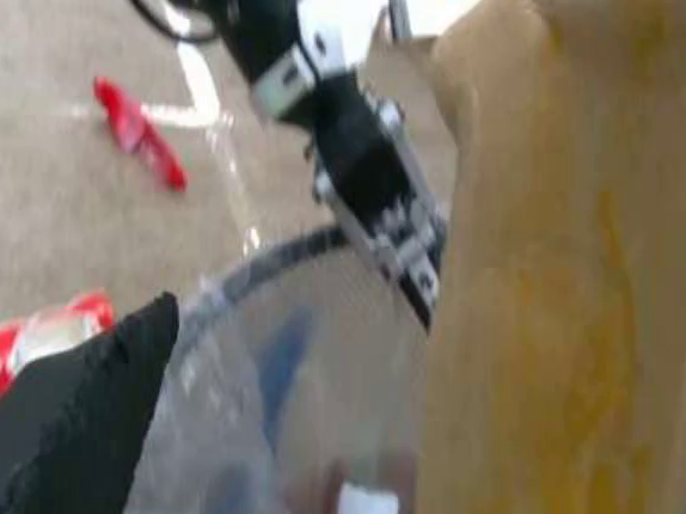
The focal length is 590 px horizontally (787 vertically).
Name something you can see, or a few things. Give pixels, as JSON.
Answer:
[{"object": "torn brown paper bag", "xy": [585, 363]}]

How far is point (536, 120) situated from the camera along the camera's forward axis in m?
0.105

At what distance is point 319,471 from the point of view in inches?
11.29

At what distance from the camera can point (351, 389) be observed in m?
0.287

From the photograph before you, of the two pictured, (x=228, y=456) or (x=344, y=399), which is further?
(x=344, y=399)

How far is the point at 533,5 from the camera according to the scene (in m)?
0.108

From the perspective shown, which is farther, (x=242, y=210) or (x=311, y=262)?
(x=242, y=210)

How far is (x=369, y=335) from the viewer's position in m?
0.279

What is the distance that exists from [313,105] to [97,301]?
63.0cm

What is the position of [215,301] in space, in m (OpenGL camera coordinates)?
(-0.049, -0.013, -0.227)

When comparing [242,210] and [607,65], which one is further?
[242,210]

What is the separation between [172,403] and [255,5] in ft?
0.389

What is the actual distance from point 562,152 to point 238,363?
0.164 metres

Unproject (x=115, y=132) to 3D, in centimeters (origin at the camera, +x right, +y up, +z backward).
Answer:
(-41.0, 16.8, -108.3)

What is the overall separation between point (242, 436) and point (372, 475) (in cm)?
8.8

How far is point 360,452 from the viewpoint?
0.968 ft

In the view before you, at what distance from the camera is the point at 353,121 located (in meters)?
0.231

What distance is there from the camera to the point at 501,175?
0.111m
